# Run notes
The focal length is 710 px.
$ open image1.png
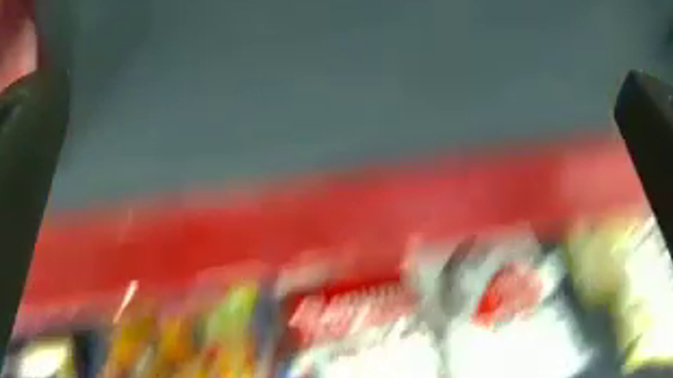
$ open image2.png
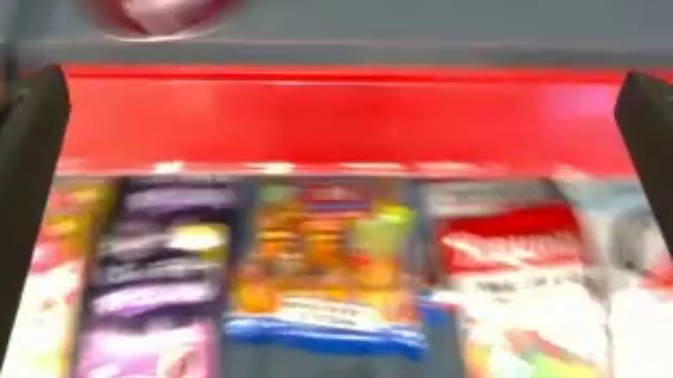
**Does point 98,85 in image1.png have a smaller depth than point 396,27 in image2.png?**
Nope

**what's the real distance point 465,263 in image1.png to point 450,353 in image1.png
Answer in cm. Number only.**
8.7

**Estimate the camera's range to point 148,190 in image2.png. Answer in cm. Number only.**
66.6

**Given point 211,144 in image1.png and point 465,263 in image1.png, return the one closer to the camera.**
point 211,144 in image1.png

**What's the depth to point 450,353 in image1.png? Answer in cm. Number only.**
67.7

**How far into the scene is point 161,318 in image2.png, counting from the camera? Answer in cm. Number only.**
60.2

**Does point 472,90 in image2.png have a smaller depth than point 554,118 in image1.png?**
Yep

